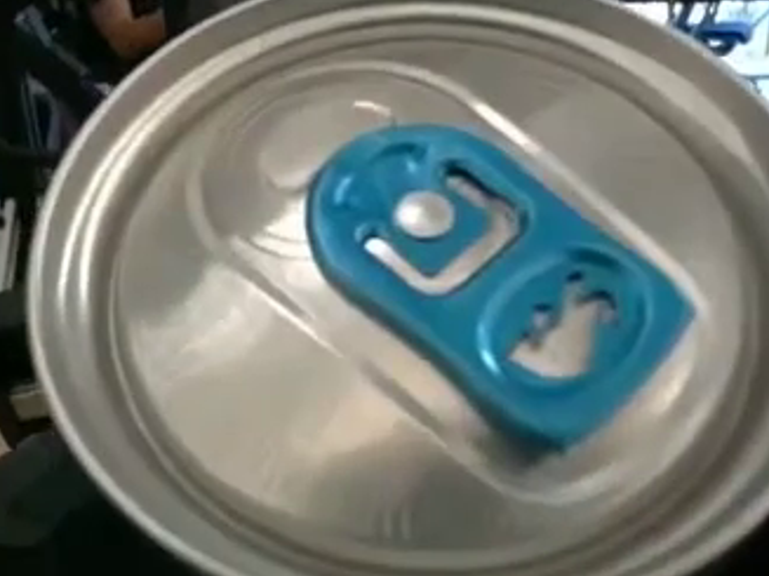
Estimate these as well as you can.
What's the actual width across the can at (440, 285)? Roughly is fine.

6 centimeters

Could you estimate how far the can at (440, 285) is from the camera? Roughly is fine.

7 centimeters

